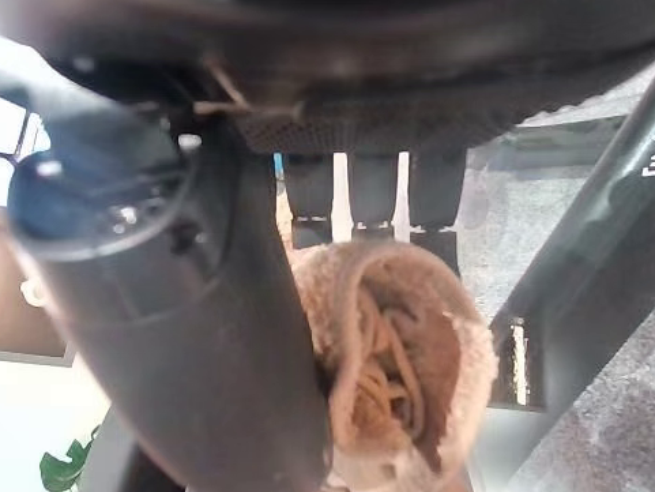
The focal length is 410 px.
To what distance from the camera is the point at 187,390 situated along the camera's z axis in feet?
0.22

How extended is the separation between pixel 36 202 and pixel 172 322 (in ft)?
0.08

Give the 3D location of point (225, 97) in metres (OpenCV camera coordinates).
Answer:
(-0.014, -0.020, 0.056)

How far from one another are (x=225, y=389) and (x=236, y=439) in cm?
1.4

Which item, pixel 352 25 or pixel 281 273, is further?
pixel 281 273

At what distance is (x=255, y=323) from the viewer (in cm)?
6.6

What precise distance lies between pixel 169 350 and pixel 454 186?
0.07m

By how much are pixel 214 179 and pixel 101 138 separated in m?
0.01

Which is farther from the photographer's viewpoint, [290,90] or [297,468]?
[297,468]

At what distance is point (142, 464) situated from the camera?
0.15 meters

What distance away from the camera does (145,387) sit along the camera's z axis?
0.07 meters

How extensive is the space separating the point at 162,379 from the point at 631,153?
0.25 metres

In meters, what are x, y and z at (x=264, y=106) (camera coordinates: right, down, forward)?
(-0.009, -0.019, 0.057)

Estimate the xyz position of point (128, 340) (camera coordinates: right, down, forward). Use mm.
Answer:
(-29, 14, 60)

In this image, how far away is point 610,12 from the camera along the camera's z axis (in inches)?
1.90

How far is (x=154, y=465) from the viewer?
0.15 metres

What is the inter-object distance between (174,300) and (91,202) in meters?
0.02

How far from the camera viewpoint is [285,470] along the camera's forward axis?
0.267ft

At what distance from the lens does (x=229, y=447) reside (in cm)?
7.6

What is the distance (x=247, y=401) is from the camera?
7.0 cm

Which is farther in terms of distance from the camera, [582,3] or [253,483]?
[253,483]
